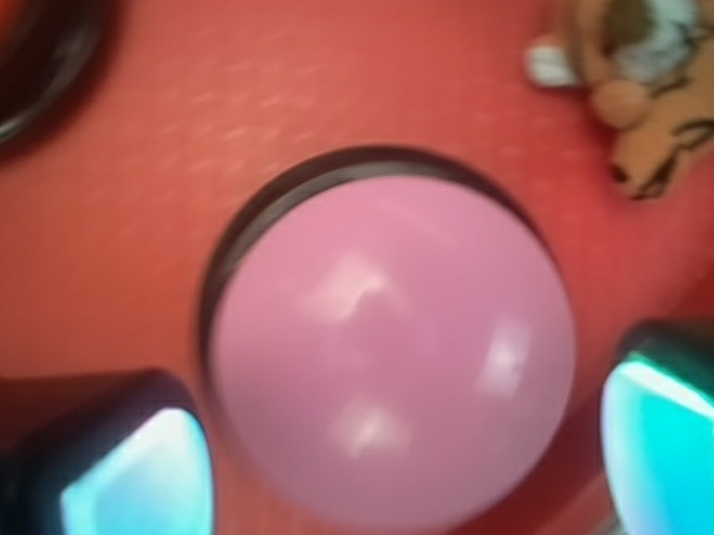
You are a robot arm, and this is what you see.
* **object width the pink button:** 7 cm
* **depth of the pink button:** 10 cm
